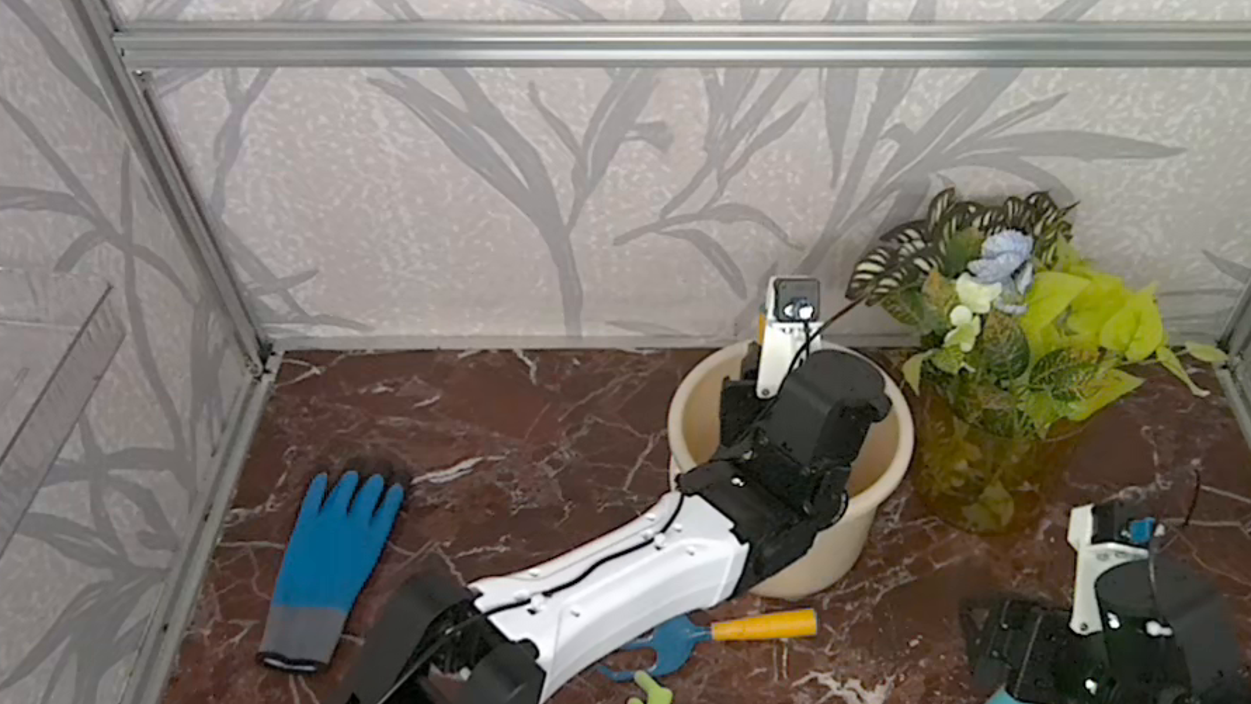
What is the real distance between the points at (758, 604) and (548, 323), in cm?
45.8
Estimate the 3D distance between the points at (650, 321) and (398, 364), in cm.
30.5
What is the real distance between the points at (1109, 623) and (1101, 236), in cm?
69.7
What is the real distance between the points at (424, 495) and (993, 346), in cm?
59.8
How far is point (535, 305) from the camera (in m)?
1.236
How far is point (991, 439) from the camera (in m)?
1.039
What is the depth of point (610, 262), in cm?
119.0
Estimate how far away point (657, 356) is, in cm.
122.4
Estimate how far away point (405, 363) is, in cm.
122.1
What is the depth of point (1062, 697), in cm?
68.9
